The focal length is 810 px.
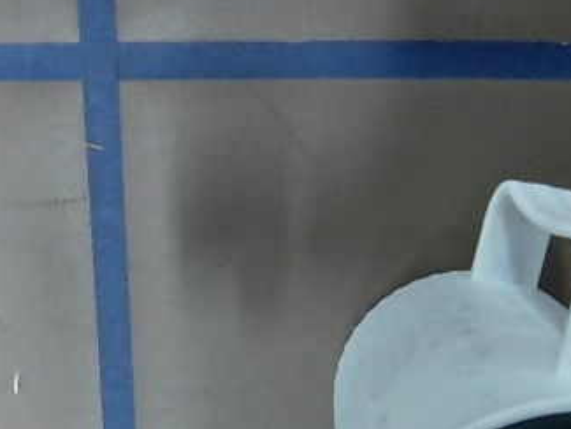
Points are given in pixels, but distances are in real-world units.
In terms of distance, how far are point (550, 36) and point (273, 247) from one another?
0.09 m

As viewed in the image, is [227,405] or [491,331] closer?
[491,331]

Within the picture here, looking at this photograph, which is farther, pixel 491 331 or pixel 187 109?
pixel 187 109

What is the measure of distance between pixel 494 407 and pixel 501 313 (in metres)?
0.05

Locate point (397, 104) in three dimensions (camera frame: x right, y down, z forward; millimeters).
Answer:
(31, -30, 225)

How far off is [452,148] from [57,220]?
113 mm

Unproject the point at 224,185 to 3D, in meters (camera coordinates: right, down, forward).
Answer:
(-0.017, -0.008, 0.230)

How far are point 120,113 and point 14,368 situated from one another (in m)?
0.08

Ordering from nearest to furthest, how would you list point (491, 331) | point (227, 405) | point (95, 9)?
1. point (491, 331)
2. point (95, 9)
3. point (227, 405)

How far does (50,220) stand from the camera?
0.23 m

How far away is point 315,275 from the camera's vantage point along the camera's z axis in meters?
0.24

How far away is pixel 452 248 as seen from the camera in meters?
0.23

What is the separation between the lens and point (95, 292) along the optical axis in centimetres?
23.7

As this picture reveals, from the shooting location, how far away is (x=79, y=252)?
0.768 feet

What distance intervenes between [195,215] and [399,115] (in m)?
0.06

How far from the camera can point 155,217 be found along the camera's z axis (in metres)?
0.23

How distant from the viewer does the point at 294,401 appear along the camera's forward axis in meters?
0.24

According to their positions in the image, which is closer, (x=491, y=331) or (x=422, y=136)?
(x=491, y=331)

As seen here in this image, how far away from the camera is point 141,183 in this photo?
23.0 centimetres

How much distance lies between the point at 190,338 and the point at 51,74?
0.08 m

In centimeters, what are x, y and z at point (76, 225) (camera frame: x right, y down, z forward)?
(-6.0, 0.3, 23.2)

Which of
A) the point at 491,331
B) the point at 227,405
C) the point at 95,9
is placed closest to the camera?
the point at 491,331

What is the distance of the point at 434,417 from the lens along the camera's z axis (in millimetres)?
153
